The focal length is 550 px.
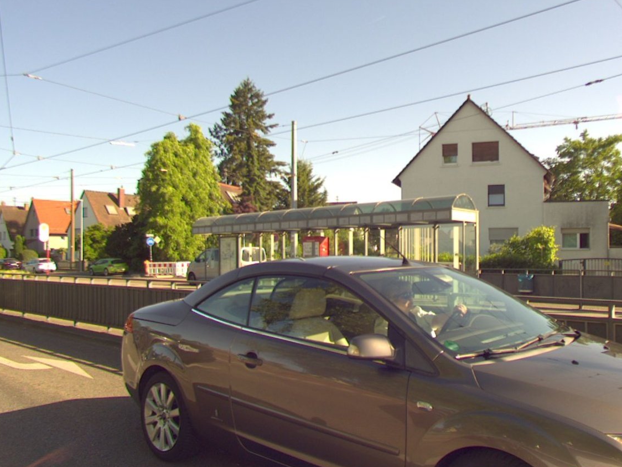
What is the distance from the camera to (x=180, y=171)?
47.4 m

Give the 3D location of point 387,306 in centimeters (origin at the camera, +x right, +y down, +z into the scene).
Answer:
(59, 54, 419)

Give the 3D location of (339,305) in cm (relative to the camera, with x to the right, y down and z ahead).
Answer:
(23, 54, 428)

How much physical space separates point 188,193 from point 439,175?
72.8 ft

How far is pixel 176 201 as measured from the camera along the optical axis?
45.1m

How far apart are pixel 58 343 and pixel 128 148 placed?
30.6 m

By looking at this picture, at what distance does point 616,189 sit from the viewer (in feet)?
182

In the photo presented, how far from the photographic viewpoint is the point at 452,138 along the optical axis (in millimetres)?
35985

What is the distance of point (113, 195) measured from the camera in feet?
255

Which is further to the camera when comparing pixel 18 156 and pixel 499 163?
pixel 499 163

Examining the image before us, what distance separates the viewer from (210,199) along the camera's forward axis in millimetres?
50810

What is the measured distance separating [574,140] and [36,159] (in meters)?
51.2

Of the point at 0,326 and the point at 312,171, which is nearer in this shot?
the point at 0,326

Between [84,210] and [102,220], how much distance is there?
3.28 m

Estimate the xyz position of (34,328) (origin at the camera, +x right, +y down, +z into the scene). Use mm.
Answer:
(-5508, 1862, 11601)

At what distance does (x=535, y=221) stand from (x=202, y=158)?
97.4 feet

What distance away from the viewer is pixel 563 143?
180ft

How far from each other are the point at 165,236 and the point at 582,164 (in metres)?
42.4

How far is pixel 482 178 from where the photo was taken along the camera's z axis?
35.2 meters

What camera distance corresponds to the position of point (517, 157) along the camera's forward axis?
34.4 metres

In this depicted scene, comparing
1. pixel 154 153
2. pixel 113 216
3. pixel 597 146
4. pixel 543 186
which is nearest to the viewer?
pixel 543 186

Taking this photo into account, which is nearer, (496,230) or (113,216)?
(496,230)

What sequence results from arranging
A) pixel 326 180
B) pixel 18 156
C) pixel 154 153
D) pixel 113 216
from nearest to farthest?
pixel 18 156, pixel 154 153, pixel 326 180, pixel 113 216
